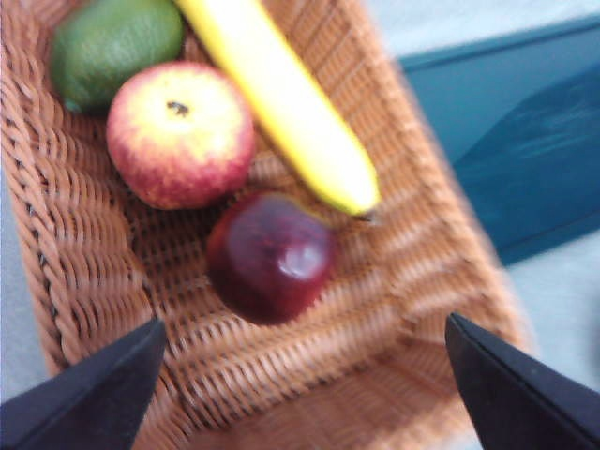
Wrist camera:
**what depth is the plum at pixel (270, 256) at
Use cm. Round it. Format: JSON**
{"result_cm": 18}

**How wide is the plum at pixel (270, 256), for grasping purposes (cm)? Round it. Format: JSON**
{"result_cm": 6}

